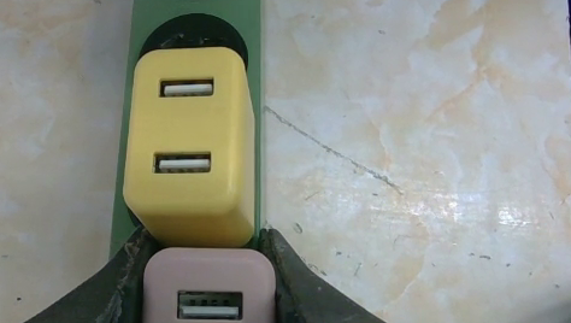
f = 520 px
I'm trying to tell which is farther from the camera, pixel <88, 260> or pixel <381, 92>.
pixel <381, 92>
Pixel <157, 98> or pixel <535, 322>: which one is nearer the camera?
pixel <157, 98>
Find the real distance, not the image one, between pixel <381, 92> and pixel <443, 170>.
approx. 3.7 cm
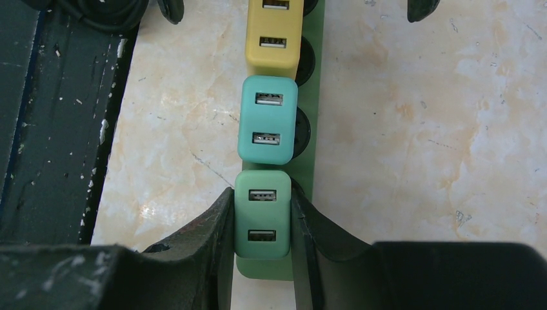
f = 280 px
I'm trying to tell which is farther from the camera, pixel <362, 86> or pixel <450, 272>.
pixel <362, 86>
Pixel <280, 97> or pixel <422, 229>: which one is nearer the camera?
pixel <280, 97>
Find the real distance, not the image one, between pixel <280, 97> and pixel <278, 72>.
approx. 1.4 cm
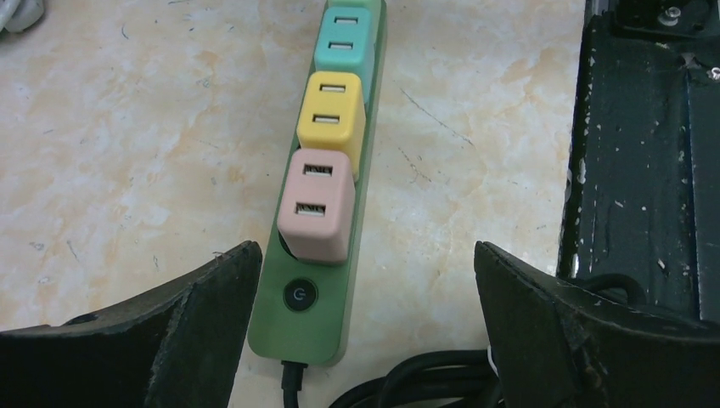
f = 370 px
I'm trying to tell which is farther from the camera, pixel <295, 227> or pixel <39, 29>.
pixel <39, 29>
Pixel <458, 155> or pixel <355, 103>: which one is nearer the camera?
pixel <355, 103>
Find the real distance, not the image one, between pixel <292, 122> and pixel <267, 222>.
approx. 7.5 cm
